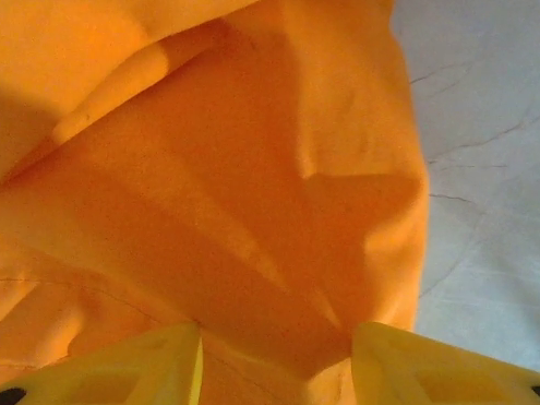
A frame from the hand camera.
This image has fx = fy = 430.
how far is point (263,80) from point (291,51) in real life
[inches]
0.4 in
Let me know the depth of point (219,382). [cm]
11.0 cm
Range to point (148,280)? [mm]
105 mm
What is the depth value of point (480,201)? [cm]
13.3 cm
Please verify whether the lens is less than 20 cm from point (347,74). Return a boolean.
True
